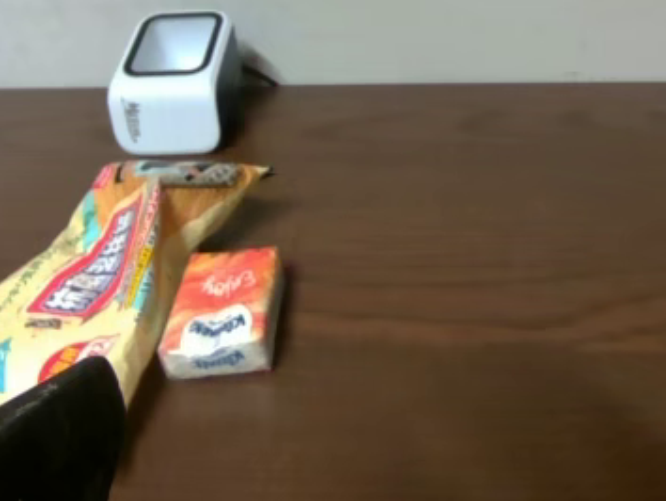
Not the length, the width: how wide is the small orange box @ 219,341?
A. 5.3 cm
B. 11.5 cm
C. 24.9 cm
A.
